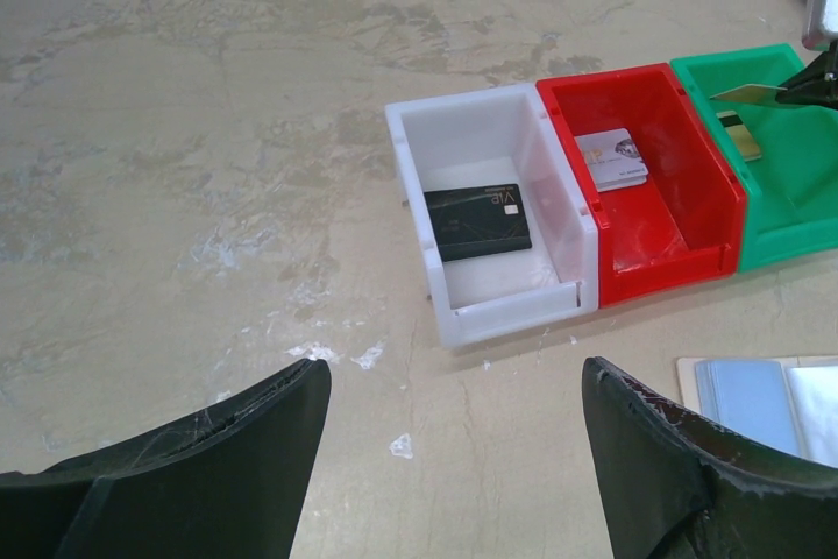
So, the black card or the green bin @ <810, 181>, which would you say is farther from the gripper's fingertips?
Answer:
The green bin
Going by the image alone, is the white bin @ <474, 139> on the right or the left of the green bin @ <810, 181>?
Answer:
Left
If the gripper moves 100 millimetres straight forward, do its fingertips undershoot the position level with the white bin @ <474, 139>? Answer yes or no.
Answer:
Yes
